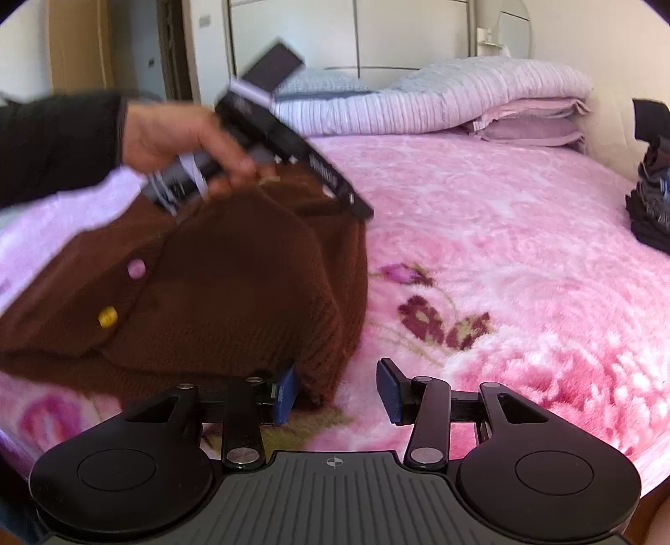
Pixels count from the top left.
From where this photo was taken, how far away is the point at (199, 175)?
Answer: 23.9 cm
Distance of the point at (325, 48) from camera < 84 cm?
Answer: No
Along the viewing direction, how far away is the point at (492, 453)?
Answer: 5.4 cm
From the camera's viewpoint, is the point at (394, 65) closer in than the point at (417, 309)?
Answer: No
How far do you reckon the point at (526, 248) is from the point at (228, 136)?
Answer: 32.6 cm
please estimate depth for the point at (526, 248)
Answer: 30.7 cm
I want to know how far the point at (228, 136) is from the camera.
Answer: 22.4 cm
